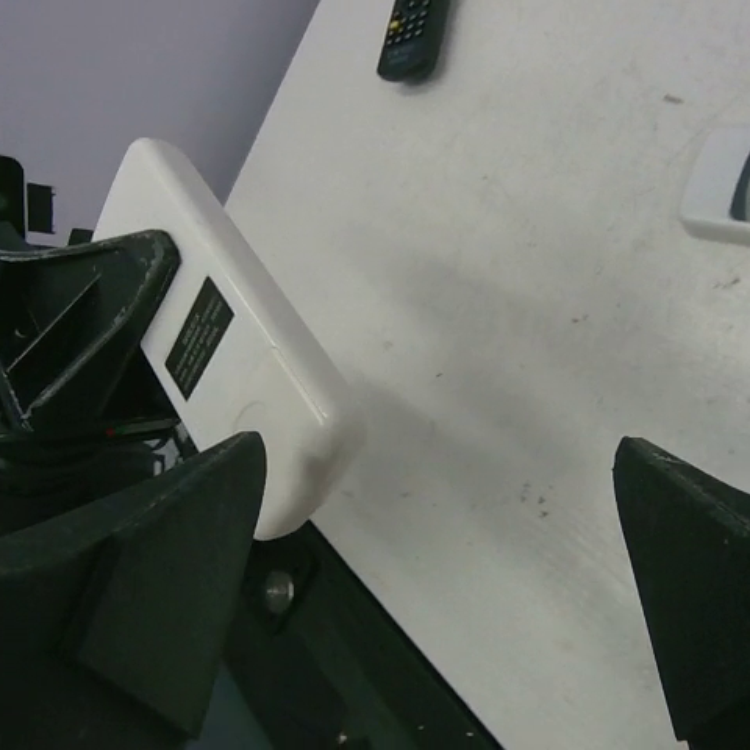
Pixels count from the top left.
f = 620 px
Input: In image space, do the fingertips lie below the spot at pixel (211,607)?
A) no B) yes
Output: A
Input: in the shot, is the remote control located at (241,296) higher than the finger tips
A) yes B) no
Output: A
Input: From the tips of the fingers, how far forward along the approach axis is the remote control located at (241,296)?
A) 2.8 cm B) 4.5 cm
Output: B
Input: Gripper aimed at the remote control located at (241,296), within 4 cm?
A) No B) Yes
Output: A
